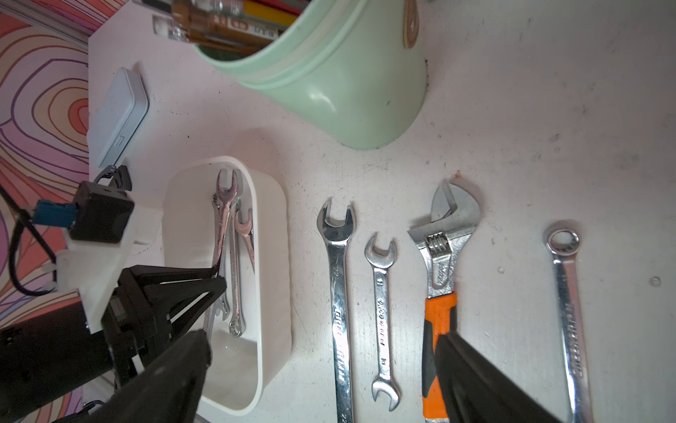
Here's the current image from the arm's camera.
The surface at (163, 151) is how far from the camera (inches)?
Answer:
roughly 16.4 in
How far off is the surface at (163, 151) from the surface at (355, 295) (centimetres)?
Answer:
roughly 40.3 cm
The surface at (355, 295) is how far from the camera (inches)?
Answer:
roughly 9.7 in
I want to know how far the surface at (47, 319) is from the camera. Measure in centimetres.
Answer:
roughly 16.8 cm
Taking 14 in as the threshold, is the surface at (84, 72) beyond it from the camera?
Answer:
yep
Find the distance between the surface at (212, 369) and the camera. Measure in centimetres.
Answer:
roughly 29.7 cm
